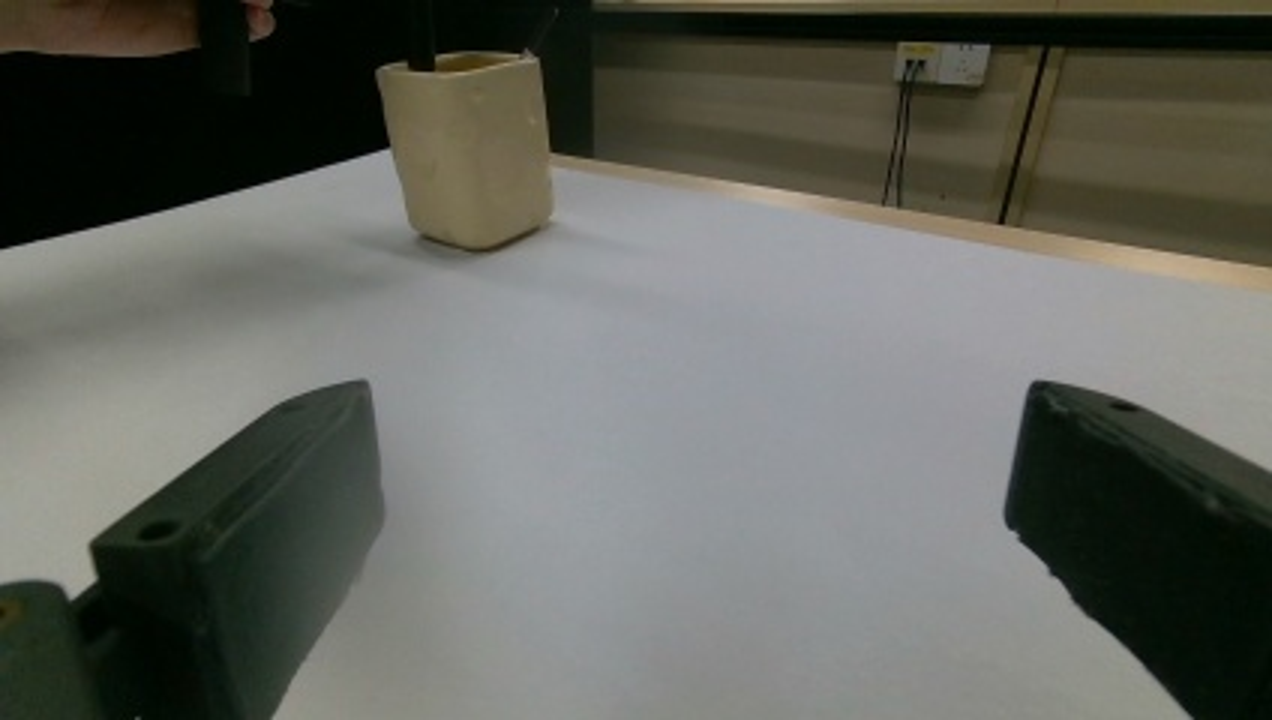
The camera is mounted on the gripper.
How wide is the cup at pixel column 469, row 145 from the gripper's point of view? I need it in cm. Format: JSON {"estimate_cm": 9.8}
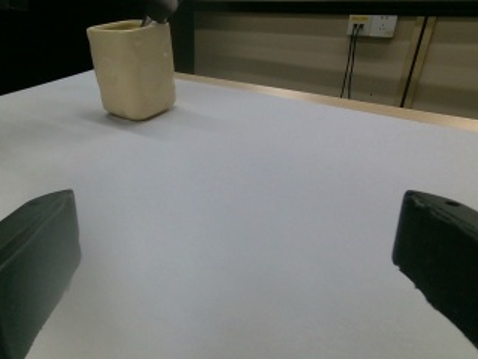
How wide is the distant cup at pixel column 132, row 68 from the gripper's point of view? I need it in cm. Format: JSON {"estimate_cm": 9.9}
